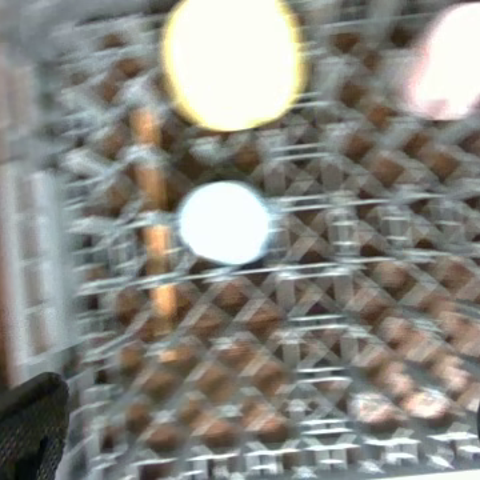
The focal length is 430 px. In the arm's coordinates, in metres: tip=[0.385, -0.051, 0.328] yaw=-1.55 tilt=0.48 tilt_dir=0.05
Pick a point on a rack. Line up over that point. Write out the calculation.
Rack: pixel (382, 334)
Where the gripper would land: (278, 290)
Offset right in the picture ≈ 0.101 m
Offset up in the picture ≈ -0.042 m
Picture right, in the arm's axes = (cos(yaw), sin(yaw)) = (cos(-1.55), sin(-1.55)) = (0.021, -1.000)
Picture up, in the arm's axes = (-sin(yaw), cos(yaw)) = (1.000, 0.021)
Move = offset right × picture right + offset up × picture up = 0.101 × (0.021, -1.000) + (-0.042) × (1.000, 0.021) = (-0.040, -0.102) m
Target = tip + move = (0.385, -0.051) + (-0.040, -0.102) = (0.345, -0.153) m
Distance to move = √((-0.040)² + (-0.102)²) = 0.110 m
Lined up before the move (within 0.02 m)? 0.110 ≥ 0.02, so no
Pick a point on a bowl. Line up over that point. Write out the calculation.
Bowl: pixel (231, 62)
Where the gripper would land: (278, 290)
Offset right in the picture ≈ -0.037 m
Offset up in the picture ≈ 0.189 m
Picture right, in the arm's axes = (cos(yaw), sin(yaw)) = (cos(-1.55), sin(-1.55)) = (0.021, -1.000)
Picture up, in the arm's axes = (-sin(yaw), cos(yaw)) = (1.000, 0.021)
Move = offset right × picture right + offset up × picture up = -0.037 × (0.021, -1.000) + 0.189 × (1.000, 0.021) = (0.188, 0.041) m
Target = tip + move = (0.385, -0.051) + (0.188, 0.041) = (0.573, -0.010) m
Distance to move = √(0.188² + 0.041²) = 0.192 m
Lined up before the move (within 0.02 m)? 0.192 ≥ 0.02, so no
